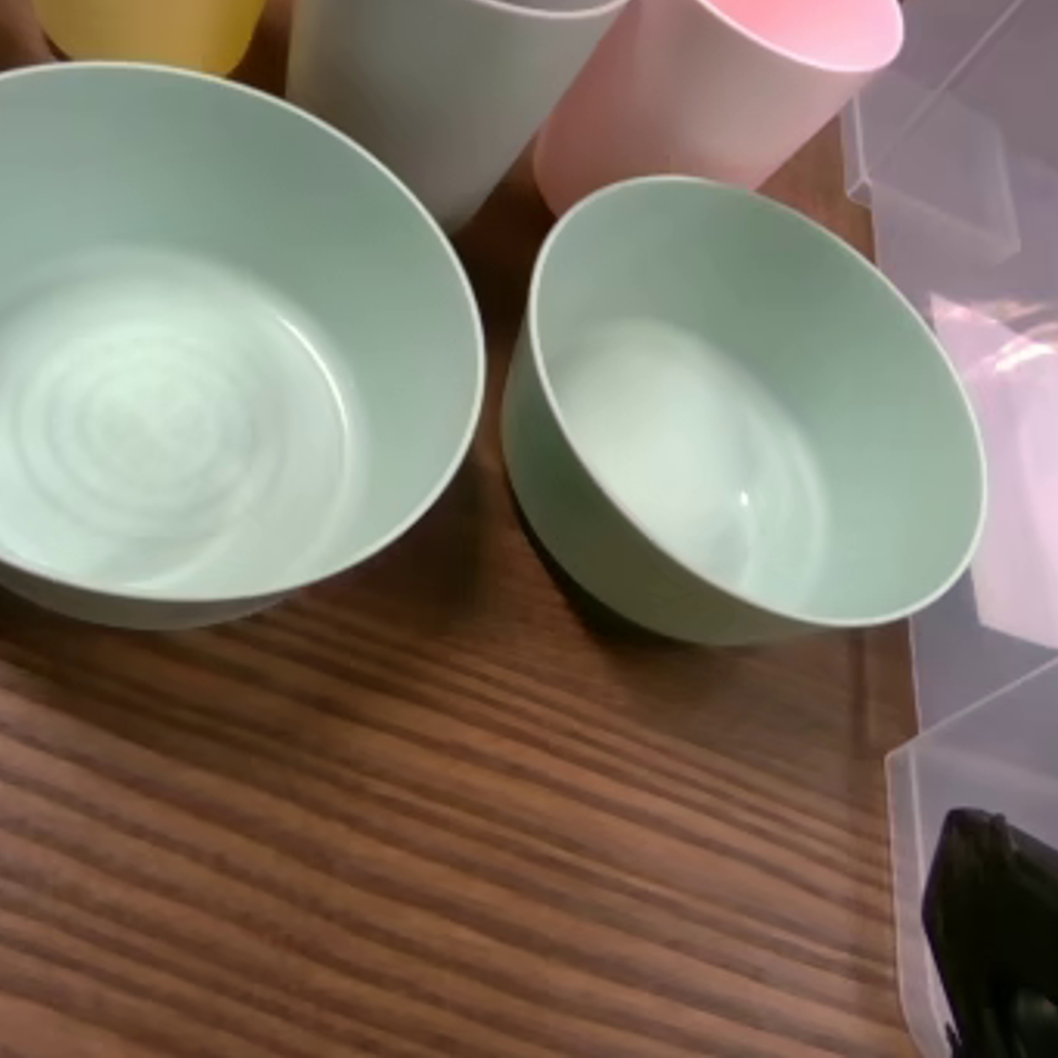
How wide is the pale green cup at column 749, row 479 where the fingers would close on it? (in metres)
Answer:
about 0.112 m
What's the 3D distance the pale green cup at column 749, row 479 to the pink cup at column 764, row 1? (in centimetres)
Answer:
about 12.8 cm
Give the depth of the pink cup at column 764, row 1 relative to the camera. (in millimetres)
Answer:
about 268 mm
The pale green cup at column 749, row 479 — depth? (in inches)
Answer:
about 10.6 in
